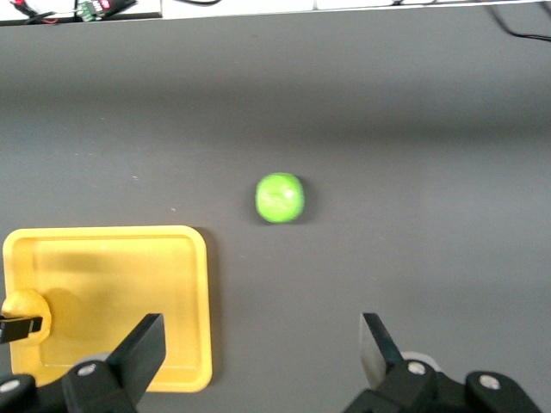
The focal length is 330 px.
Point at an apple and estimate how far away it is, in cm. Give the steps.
Pixel: (280, 198)
Endpoints: (280, 172), (280, 223)
Apparent size = 223 - 172 = 51 px
Real size ≈ 7.1 cm
Depth = focal length × real size / apparent size = 330 × 7.1 / 51 = 45.9 cm
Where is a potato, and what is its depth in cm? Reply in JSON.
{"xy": [25, 312], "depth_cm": 50.4}
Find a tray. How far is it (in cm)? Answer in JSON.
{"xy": [194, 311], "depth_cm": 53.9}
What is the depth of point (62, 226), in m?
0.546
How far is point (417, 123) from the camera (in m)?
0.497
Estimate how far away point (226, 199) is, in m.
0.523
